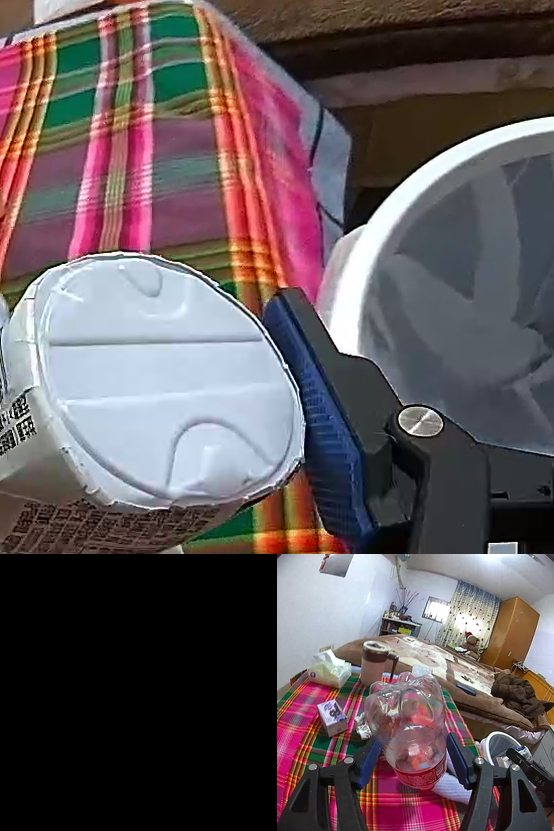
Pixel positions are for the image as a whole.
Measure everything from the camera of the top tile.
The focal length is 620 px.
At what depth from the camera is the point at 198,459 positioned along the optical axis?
8.1 centimetres

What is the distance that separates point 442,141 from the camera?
0.595 metres

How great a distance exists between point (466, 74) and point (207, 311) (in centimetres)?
51.9

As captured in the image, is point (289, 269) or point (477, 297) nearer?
point (289, 269)

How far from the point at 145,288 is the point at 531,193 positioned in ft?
0.867

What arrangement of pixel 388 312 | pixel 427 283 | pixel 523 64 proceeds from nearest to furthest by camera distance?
pixel 388 312 → pixel 427 283 → pixel 523 64

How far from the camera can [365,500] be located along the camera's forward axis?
0.078 m

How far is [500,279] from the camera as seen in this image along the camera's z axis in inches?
13.38

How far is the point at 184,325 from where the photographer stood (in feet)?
0.305

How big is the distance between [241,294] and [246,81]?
0.215m

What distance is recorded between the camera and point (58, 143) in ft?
1.141

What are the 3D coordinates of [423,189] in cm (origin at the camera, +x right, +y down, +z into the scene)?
(6.6, -3.6, 27.3)

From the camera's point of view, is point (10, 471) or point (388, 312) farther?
point (388, 312)

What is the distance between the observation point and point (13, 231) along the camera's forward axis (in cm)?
29.7

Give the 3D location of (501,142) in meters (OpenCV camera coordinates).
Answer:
(0.111, -0.059, 0.285)

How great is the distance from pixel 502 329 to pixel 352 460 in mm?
309

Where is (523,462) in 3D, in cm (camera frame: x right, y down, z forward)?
(3.8, 2.8, 8.5)

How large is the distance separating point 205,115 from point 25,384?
288 millimetres

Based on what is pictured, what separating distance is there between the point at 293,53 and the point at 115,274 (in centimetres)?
50.8

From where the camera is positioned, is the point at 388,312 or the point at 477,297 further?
the point at 477,297

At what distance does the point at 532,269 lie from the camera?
0.339 meters

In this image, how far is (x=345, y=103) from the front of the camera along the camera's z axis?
585 millimetres

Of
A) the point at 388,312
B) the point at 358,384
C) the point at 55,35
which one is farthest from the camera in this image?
the point at 55,35
